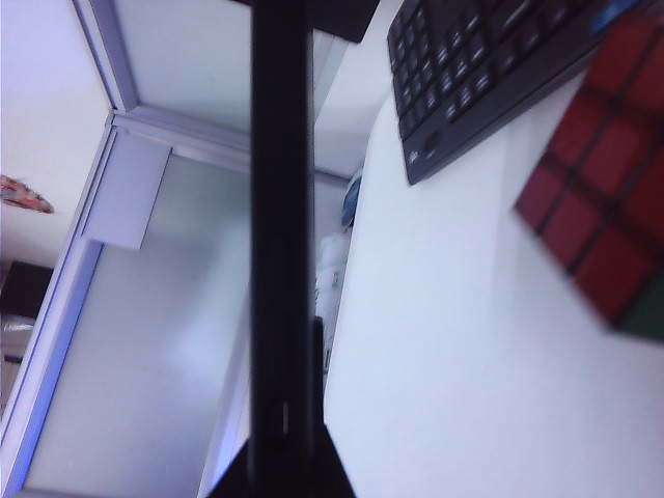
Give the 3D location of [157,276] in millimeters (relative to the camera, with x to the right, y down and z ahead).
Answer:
(-281, 45, 736)

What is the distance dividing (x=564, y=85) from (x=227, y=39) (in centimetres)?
45.0

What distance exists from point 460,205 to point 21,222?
2111mm

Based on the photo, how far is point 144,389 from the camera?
702 millimetres

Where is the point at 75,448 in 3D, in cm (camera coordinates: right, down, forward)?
(-36.6, 28.0, 65.9)

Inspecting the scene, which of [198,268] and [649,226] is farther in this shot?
[198,268]

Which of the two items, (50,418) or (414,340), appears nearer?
(414,340)

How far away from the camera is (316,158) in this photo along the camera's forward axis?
779 mm

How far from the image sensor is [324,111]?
63.7cm

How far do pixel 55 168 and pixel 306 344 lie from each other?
1.333 m

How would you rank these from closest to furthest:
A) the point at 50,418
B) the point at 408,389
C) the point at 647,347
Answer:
1. the point at 647,347
2. the point at 408,389
3. the point at 50,418

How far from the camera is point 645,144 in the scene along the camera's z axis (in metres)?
0.098

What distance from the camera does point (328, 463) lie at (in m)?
0.085

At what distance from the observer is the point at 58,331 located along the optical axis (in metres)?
0.657

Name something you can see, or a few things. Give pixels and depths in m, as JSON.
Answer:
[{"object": "phone", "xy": [280, 228], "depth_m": 0.077}]

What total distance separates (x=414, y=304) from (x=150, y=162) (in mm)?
554

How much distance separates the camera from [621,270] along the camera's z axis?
9.6cm

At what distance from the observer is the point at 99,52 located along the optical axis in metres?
0.600
